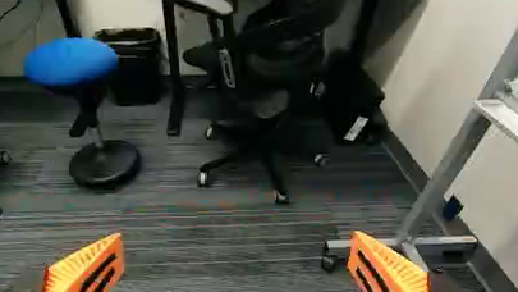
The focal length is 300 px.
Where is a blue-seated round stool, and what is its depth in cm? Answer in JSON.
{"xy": [70, 68], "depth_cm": 100.8}
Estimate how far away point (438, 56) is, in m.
1.278
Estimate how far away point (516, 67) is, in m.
0.628
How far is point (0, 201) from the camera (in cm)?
132.1
